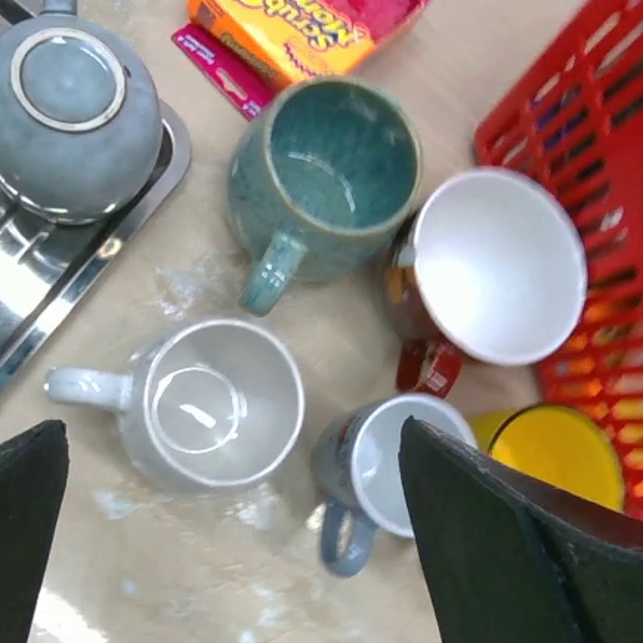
Q: If a printer prints this photo starting from its top edge, which of the handle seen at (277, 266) or the white mug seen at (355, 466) gets printed first?
[1] the handle
[2] the white mug
A: [1]
Q: Suppose the image is mirrored top-to-bottom; is the handle then positioned lower in it than the white mug?
[1] no
[2] yes
A: [2]
